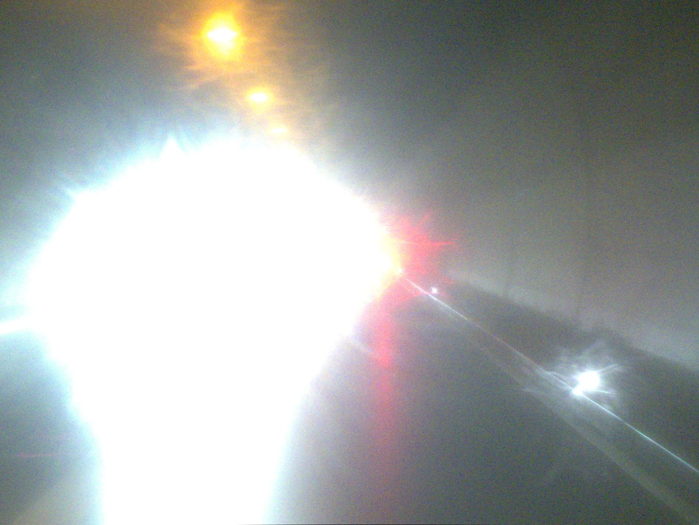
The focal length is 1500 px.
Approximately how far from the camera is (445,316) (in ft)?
95.6

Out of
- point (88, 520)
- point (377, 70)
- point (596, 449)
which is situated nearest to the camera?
point (88, 520)

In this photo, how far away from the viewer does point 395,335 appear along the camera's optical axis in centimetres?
2915

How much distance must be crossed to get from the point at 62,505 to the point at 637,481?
3621mm

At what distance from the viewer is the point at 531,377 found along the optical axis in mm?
16762

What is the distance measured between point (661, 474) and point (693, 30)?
7031mm

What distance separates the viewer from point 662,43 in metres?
16.6

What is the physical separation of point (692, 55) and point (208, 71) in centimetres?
1703

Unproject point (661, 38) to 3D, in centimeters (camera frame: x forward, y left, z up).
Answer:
(1677, -350, 249)

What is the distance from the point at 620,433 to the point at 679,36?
576 centimetres

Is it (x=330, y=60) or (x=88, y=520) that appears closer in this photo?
(x=88, y=520)

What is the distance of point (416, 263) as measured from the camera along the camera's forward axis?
29.1 m

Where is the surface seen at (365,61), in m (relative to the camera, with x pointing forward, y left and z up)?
(30.86, -0.33, 4.11)

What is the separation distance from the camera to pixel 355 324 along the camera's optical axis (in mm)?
29214

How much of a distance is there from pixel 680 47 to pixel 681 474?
770cm

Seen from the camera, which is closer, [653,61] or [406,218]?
[653,61]

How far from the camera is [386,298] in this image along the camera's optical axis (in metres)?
29.2

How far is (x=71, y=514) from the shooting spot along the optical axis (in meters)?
8.38

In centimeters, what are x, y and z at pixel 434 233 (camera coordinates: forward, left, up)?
(2911, -166, 56)

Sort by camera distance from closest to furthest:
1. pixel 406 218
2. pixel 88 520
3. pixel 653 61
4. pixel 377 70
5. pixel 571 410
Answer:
pixel 88 520 < pixel 571 410 < pixel 653 61 < pixel 406 218 < pixel 377 70

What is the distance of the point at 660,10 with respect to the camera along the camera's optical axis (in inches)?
635

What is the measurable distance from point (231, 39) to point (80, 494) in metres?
16.4

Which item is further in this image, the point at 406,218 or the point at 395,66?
the point at 395,66
